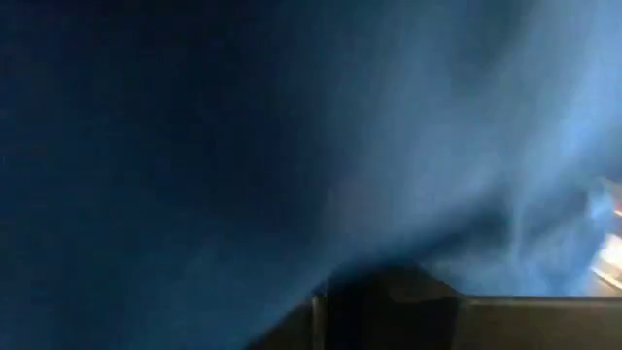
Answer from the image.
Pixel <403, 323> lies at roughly 5.5 cm from the camera.
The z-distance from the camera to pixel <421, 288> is 6.0 cm.
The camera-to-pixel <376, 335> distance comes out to 6.8 cm.
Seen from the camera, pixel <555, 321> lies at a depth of 3.5 cm.
